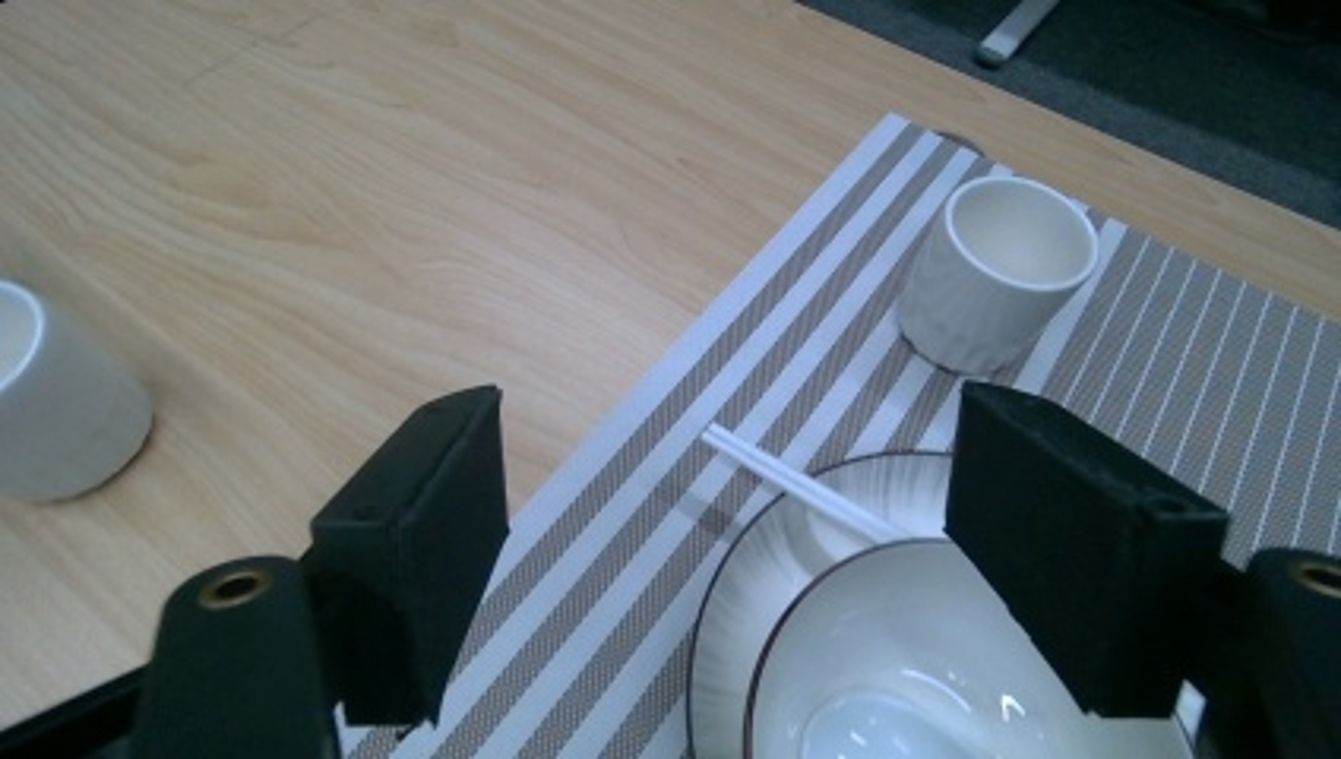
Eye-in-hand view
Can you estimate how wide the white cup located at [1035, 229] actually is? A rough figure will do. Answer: About 6 cm.
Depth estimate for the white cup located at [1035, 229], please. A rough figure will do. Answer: About 30 cm.
